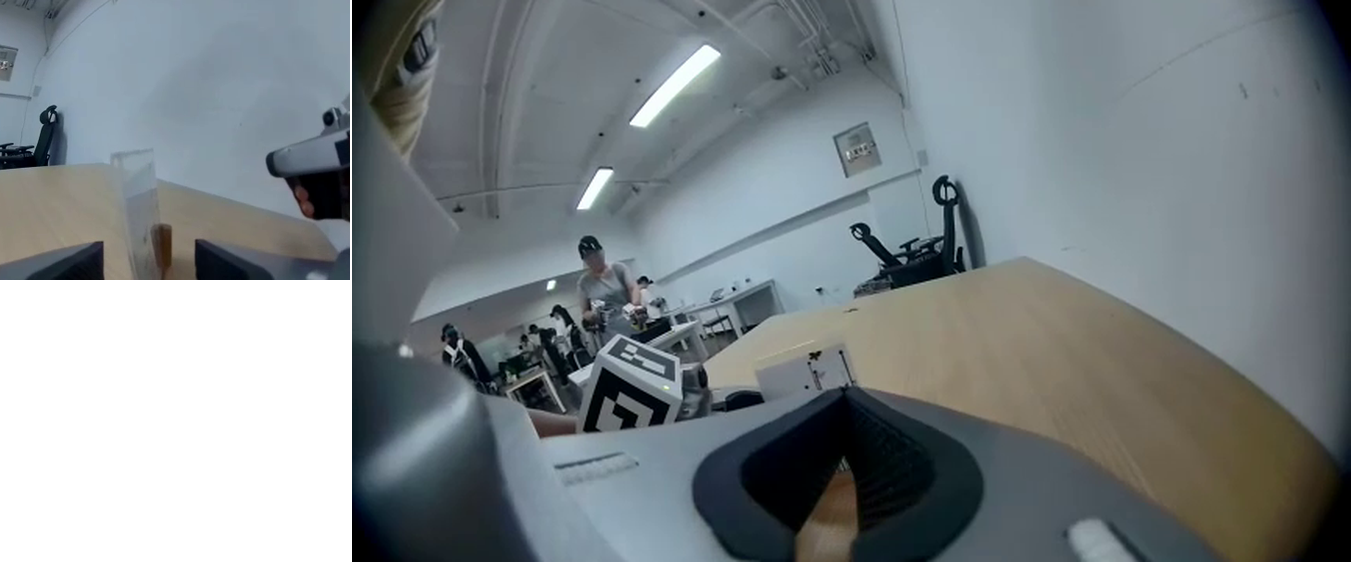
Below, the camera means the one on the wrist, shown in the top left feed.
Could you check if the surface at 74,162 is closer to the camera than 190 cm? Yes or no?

Yes

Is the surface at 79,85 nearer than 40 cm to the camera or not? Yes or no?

No

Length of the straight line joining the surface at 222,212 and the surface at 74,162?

104.2 cm

